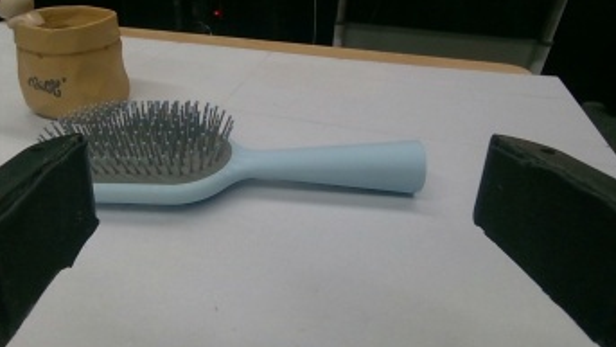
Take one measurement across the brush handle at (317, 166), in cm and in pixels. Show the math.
Physical span ≈ 10.5 cm
Edges: (236, 166), (424, 166)
Apparent span = 424 − 236 = 188 px
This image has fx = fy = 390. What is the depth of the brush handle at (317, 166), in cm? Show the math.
Depth = focal length × physical span / apparent span = 390 × 10.5 / 188 = 21.8 cm
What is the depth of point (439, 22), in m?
1.547
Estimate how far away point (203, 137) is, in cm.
22.7
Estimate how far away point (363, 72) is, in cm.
38.9
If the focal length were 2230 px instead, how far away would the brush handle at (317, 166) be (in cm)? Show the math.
Depth = focal length × physical span / apparent span = 2230 × 10.5 / 188 = 124.5 cm
